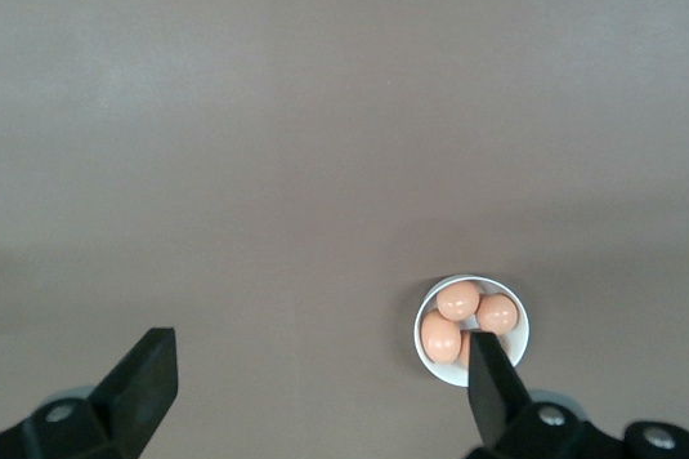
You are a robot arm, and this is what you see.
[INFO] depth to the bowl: 51.6 cm
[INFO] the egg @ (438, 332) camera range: 51.2 cm
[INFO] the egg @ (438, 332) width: 4.0 cm
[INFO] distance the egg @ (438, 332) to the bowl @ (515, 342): 8.2 cm
